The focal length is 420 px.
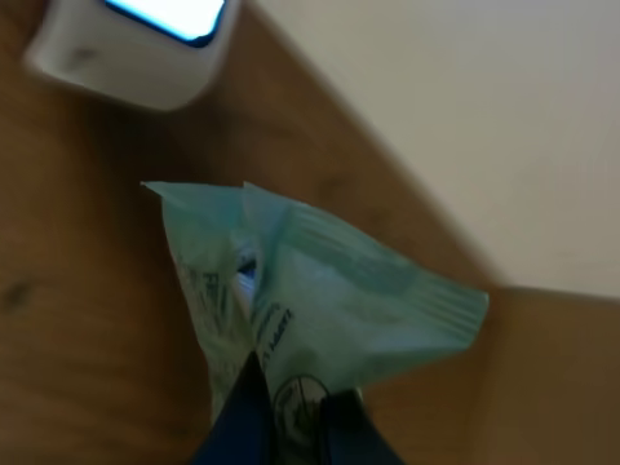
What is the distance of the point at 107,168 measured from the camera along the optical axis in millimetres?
257

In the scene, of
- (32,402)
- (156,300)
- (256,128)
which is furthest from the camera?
(256,128)

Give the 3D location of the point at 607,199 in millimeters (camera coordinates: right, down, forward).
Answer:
(303, -34, 440)

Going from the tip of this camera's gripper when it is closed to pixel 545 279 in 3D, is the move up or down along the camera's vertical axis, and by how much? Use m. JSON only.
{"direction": "down", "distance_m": 0.041}

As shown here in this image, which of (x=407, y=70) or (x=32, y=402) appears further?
(x=407, y=70)

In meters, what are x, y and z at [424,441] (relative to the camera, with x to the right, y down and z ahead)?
(0.155, 0.283, 0.576)

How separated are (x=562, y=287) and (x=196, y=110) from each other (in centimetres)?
66.2

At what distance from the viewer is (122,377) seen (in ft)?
0.883

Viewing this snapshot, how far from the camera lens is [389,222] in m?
0.488

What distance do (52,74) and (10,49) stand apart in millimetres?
22

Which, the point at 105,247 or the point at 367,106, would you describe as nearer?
the point at 105,247

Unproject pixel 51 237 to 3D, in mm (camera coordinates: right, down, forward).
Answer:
(-151, 3, 235)

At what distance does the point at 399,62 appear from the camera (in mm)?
350

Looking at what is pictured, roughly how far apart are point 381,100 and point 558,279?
467 mm

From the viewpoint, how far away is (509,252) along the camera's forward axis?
0.638 m

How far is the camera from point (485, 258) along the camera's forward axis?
0.677m

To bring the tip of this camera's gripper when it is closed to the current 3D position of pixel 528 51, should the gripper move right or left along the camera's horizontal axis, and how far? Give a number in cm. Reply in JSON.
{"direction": "right", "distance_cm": 15.9}

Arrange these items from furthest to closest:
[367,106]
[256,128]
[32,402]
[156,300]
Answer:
[367,106] > [256,128] > [156,300] > [32,402]

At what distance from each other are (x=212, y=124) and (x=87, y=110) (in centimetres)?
9.0

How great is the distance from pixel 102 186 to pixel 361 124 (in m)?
0.274

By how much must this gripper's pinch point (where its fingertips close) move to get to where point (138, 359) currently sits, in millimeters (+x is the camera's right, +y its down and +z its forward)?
(-110, 52, 182)

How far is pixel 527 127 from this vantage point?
37.6 centimetres

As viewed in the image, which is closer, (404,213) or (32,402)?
(32,402)

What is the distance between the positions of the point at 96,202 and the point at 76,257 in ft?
0.118

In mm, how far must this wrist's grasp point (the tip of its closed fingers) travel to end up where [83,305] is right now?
205

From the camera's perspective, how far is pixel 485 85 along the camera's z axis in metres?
0.344

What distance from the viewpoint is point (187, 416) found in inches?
12.05
